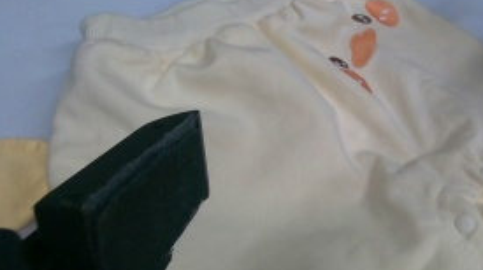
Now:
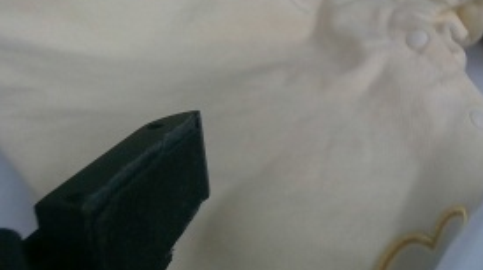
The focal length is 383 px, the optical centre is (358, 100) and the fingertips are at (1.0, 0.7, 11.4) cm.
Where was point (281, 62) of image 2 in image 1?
[339, 227]
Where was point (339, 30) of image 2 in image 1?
[394, 202]
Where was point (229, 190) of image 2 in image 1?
out of view
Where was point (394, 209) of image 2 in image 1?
out of view
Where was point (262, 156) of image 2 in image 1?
out of view
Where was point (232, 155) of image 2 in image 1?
out of view
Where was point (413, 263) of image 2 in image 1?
out of view
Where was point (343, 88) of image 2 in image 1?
[398, 267]
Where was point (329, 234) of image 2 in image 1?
out of view
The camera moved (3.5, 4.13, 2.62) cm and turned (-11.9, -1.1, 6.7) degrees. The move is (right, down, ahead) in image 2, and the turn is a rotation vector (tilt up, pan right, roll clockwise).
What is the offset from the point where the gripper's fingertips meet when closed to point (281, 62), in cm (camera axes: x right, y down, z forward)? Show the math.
Match in image 1: (339, 227)
Lens distortion: small
Without the rotation = (339, 227) rotated by (11.9, 1.1, -6.7) degrees = (357, 144)
Disparity in y = 144 - 62 = 82 px
Pixels from centre = 144 - 100 = 44 px
Depth = (focal length × move down - pixels from centre × move ahead) / disparity = (383 × 4.13 - 44 × 2.62) / 82 = (1581.79 - 115.28) / 82 = 1466.51 / 82 = 17.9 cm
Right of the camera = (x - centre x) × depth / focal length = (281 - 358) × 17.9 / 383 = -3.6 cm
Down from the camera = (y - centre y) × depth / focal length = (62 - 100) × 17.9 / 383 = -1.8 cm
From the fingertips = (right, down, depth) - fingertips = (-3.6, -1.8, 17.9) - (1.0, 0.7, 11.4) = (-4.6, -2.5, 6.5) cm
Would closing now pinch that exact spot? no
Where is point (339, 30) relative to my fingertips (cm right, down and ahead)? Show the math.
Match in image 1: (394, 202)
Lens distortion: small
Without the rotation = (394, 202) rotated by (11.9, 1.1, -6.7) degrees = (407, 115)
Disparity in y = 115 - 30 = 85 px
Pixels from centre = 115 - 100 = 15 px
Depth = (focal length × move down - pixels from centre × move ahead) / disparity = (383 × 4.13 - 15 × 2.62) / 85 = (1581.79 - 39.3) / 85 = 1542.49 / 85 = 18.1 cm
Right of the camera = (x - centre x) × depth / focal length = (339 - 358) × 18.1 / 383 = -0.9 cm
Down from the camera = (y - centre y) × depth / focal length = (30 - 100) × 18.1 / 383 = -3.3 cm
From the fingertips = (right, down, depth) - fingertips = (-0.9, -3.3, 18.1) - (1.0, 0.7, 11.4) = (-1.9, -4.0, 6.7) cm
Would closing now pinch that exact spot? no
